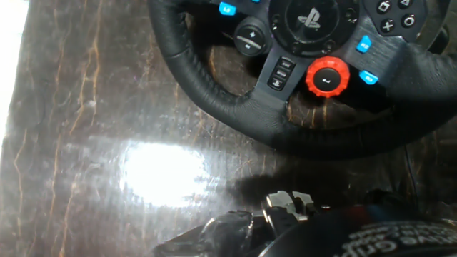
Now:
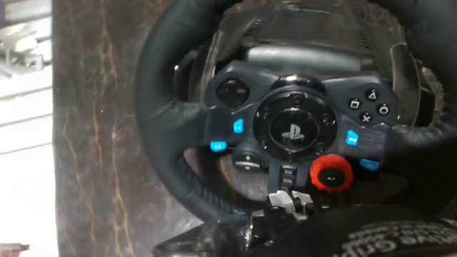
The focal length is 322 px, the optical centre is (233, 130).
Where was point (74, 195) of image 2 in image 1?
[47, 31]
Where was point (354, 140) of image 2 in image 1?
[365, 47]
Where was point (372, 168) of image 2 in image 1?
[369, 82]
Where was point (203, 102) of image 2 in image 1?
out of view
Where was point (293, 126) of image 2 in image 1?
[313, 10]
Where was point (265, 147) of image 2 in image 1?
[274, 28]
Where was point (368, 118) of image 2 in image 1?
[389, 26]
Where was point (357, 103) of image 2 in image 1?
[386, 6]
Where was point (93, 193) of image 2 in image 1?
[68, 35]
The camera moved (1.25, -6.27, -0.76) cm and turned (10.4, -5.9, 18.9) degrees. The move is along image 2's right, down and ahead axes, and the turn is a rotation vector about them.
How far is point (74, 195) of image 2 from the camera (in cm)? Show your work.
Match in image 1: (47, 31)
Lens distortion: small
Corrected for the turn = (47, 31) rotated by (-10.4, 5.9, -18.9) degrees = (81, 149)
Shift in y = 149 − 195 = -46 px
Pixels from centre = 149 − 130 = 19 px
Depth = (focal length × move down − pixels from centre × move ahead) ÷ shift = (322 × (-6.27) − 19 × (-0.76)) ÷ (-46) = (-2018.94 − (-14.44)) ÷ (-46) = -2004.5 ÷ (-46) = 43.6 cm
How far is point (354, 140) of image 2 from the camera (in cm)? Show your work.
Match in image 1: (365, 47)
Lens distortion: small
Corrected for the turn = (365, 47) rotated by (-10.4, 5.9, -18.9) degrees = (373, 61)
Shift in y = 61 − 140 = -79 px
Pixels from centre = 61 − 130 = -69 px
Depth = (focal length × move down − pixels from centre × move ahead) ÷ shift = (322 × (-6.27) − (-69) × (-0.76)) ÷ (-79) = (-2018.94 − 52.44) ÷ (-79) = -2071.38 ÷ (-79) = 26.2 cm
